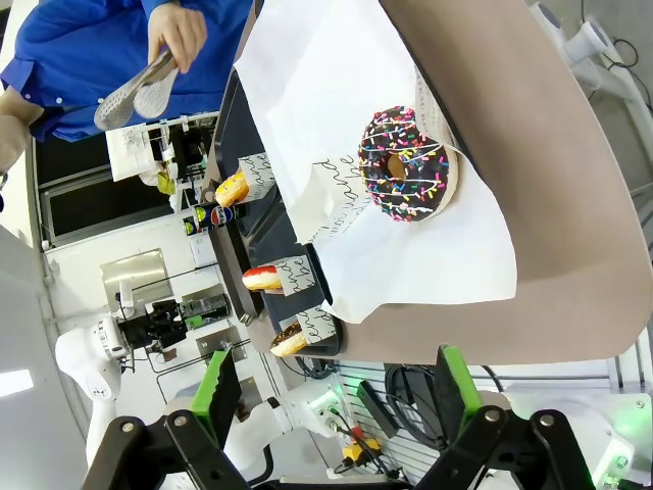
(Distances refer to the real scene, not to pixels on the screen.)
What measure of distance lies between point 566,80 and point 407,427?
745 mm

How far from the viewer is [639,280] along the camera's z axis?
17.0 cm

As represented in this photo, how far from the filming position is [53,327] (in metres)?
2.571

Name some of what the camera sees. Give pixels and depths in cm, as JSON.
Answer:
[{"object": "chocolate-iced sprinkled donut", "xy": [405, 165], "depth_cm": 27.4}]

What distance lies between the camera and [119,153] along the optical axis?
232.0cm

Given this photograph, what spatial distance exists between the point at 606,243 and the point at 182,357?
138.00 inches

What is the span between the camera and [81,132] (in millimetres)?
681

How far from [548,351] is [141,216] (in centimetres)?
366.8

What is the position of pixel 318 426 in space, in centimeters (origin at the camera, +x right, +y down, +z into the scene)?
(-2.4, 49.7, 97.9)

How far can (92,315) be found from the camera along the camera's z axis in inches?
114.69

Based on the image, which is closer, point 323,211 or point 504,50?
point 504,50

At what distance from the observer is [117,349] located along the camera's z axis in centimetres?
65.8

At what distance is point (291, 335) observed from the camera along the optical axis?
58.2 cm

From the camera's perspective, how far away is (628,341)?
0.599 feet

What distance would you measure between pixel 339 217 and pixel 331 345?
27.2cm

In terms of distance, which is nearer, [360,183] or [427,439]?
[360,183]

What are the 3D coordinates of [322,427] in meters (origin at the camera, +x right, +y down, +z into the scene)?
(-0.012, 0.497, 0.972)

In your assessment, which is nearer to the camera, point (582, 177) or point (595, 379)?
point (582, 177)
